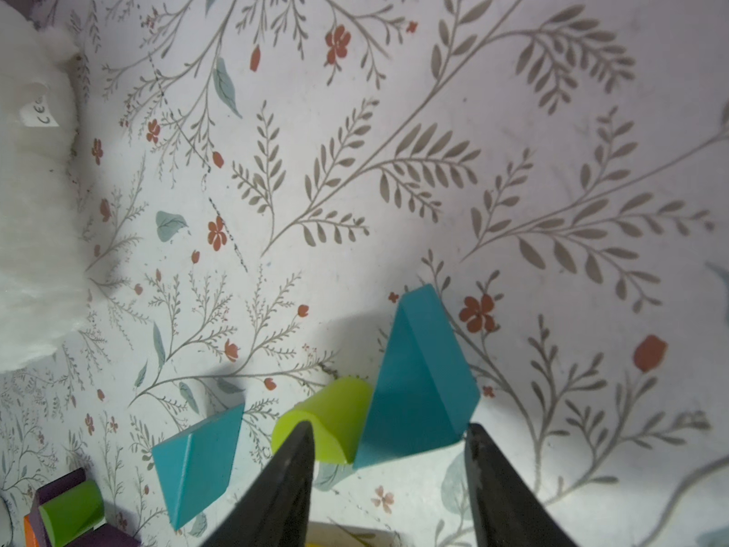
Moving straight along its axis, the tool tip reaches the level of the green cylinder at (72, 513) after 7.4 cm.
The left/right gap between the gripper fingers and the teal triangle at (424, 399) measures 1.0 cm to the right.
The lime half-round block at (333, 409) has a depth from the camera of 11.0 cm.
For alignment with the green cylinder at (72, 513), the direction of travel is left.
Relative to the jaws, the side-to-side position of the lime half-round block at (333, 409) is 2.1 cm to the left.
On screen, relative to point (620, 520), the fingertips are higher.
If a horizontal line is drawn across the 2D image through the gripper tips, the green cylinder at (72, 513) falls below it.
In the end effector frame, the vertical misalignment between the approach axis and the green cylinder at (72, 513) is 18.9 cm down.
